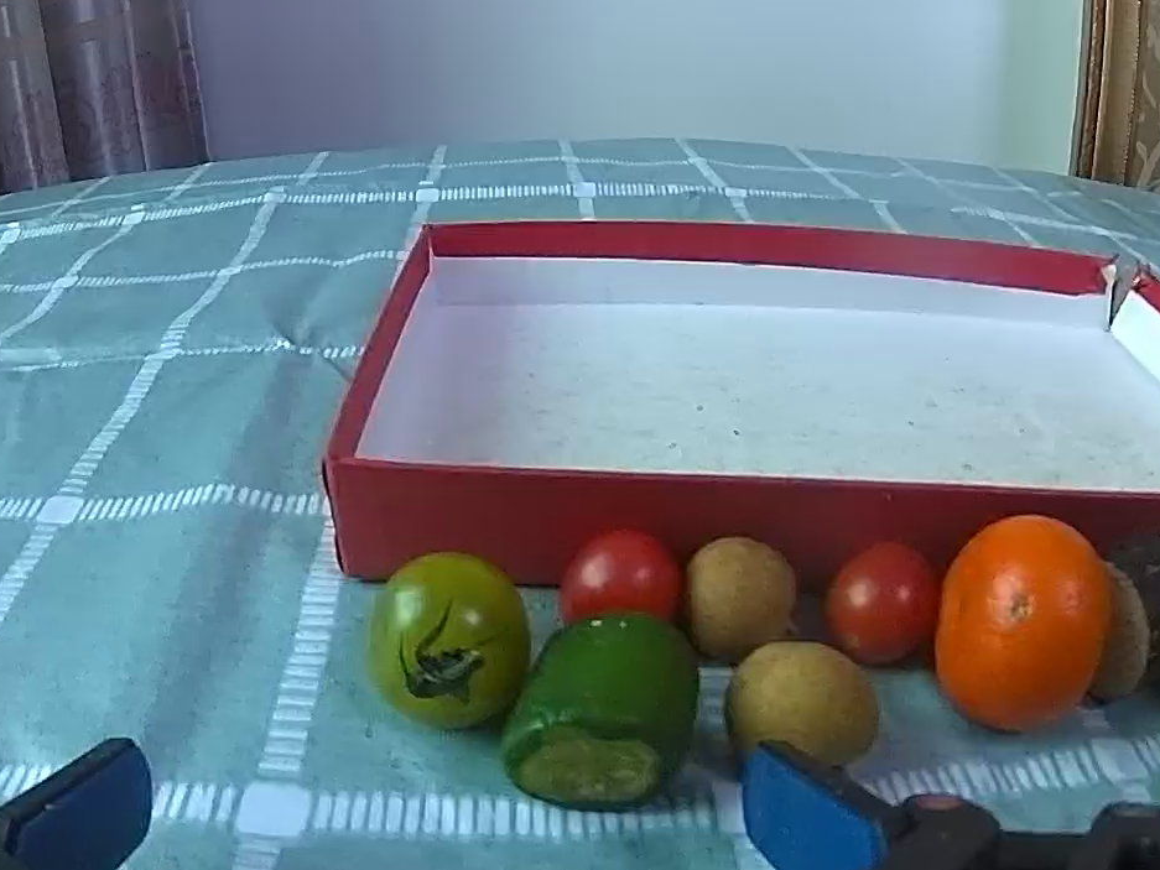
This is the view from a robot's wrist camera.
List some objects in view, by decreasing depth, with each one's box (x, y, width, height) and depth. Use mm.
- red cherry tomato: [560, 530, 122, 94]; 193 mm
- brown potato: [685, 537, 112, 126]; 189 mm
- red cherry tomato: [825, 542, 115, 124]; 184 mm
- green tomato: [368, 553, 162, 176]; 171 mm
- brown potato: [725, 641, 155, 126]; 158 mm
- orange fruit: [935, 515, 177, 216]; 156 mm
- green cucumber piece: [503, 614, 195, 194]; 153 mm

